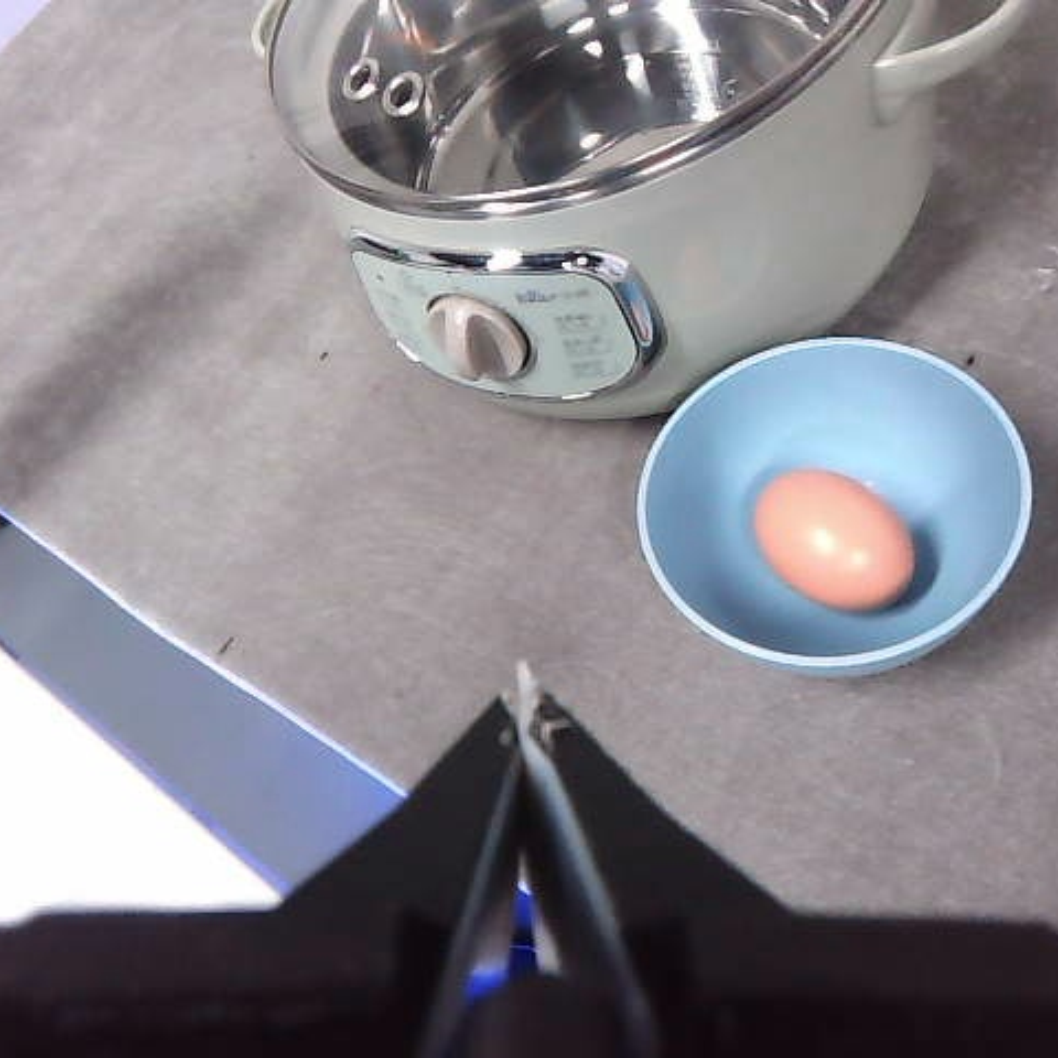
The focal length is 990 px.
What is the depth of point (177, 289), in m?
0.566
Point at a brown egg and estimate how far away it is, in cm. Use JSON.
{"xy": [832, 538], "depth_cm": 33.0}
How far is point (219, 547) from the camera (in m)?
0.464
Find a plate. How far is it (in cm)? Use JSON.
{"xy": [708, 477], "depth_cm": 36.4}
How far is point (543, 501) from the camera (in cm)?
42.0
